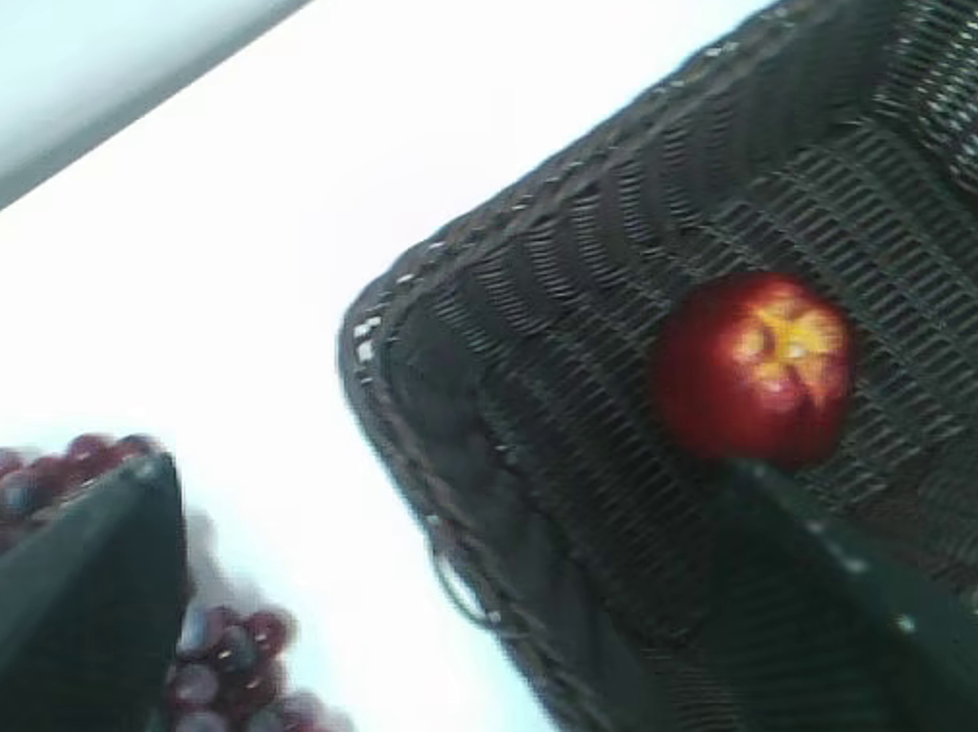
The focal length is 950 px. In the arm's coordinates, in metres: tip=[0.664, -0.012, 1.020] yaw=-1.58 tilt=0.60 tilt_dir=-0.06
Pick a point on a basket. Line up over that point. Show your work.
Basket: at (845, 143)
Spot straight below the gripper: (410, 518)
Error right in the image ≈ 0.171 m
Error up in the image ≈ 0.148 m
Image right, in the arm's axes = (cos(yaw), sin(yaw)) = (cos(-1.58), sin(-1.58)) = (-0.009, -1.000)
Image up, in the arm's axes = (-sin(yaw), cos(yaw)) = (1.000, -0.009)
Move = error right × image right + error up × image up = 0.171 × (-0.009, -1.000) + 0.148 × (1.000, -0.009) = (0.146, -0.172) m
Target = tip + move = (0.664, -0.012) + (0.146, -0.172) = (0.810, -0.184) m
Distance to move = √(0.146² + (-0.172)²) = 0.226 m
Lined up to begin with (within 0.02 m)? 0.226 ≥ 0.02, so no
